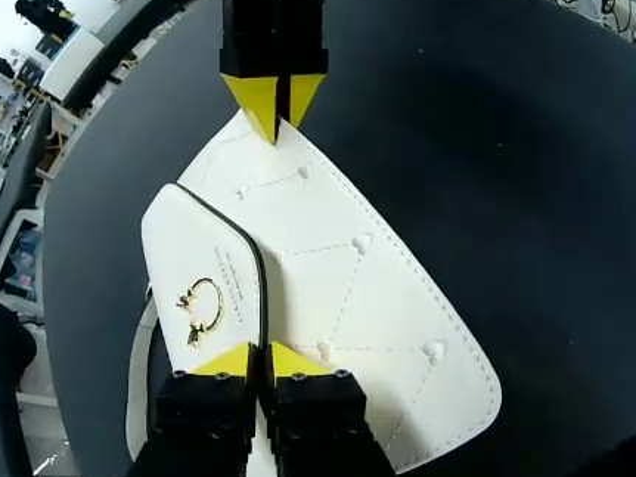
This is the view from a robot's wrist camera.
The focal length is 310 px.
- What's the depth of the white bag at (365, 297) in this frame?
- 0.110 meters
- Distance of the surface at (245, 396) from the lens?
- 0.079 meters
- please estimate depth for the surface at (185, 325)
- 0.139 meters
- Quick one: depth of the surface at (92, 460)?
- 0.199 meters
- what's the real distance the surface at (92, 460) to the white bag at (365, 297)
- 0.334 meters
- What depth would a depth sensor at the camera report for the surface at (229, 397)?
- 0.075 meters
